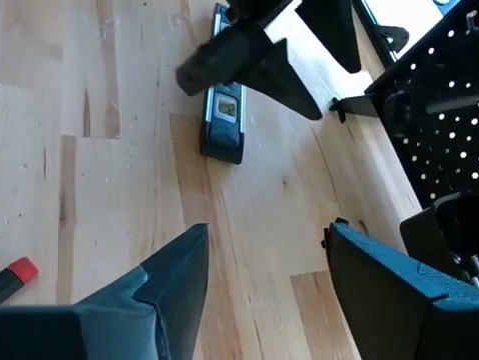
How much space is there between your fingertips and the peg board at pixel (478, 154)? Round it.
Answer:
The gap between the jaw tips and the peg board at pixel (478, 154) is about 13 inches.
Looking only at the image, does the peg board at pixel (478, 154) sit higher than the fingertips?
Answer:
Yes.
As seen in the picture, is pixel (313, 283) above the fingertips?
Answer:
No.
